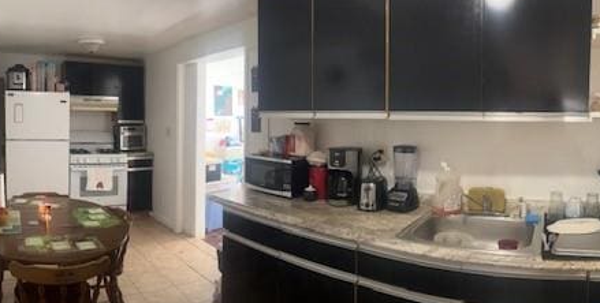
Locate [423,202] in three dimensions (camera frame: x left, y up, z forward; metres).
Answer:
(-0.62, -0.26, 2.32)

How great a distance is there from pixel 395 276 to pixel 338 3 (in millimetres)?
1312

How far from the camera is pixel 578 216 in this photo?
1.93m

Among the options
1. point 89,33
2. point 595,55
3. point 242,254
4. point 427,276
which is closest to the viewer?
point 427,276

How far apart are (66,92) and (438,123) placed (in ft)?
13.8

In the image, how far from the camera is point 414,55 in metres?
2.00

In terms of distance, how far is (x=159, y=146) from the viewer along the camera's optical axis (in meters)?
5.58

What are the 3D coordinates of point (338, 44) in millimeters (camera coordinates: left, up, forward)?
(-186, 517, 2249)

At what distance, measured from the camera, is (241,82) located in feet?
20.0

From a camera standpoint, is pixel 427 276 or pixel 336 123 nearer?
pixel 427 276

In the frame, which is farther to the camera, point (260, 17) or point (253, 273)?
point (260, 17)

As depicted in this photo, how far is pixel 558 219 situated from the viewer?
197 cm

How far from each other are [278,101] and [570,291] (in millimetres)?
1658

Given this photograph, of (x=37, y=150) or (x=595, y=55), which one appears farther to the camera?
(x=37, y=150)

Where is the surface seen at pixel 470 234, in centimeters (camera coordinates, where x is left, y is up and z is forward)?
(-79, -38, 211)

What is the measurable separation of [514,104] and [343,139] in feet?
3.41

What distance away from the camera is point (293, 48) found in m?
2.47

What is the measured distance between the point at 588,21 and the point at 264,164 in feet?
5.49

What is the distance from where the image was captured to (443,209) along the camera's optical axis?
84.7 inches

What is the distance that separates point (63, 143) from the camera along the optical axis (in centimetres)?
480

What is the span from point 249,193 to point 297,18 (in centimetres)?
100

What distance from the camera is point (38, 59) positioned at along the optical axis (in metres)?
5.70

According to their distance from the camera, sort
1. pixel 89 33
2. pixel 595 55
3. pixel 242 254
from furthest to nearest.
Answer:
pixel 89 33, pixel 242 254, pixel 595 55
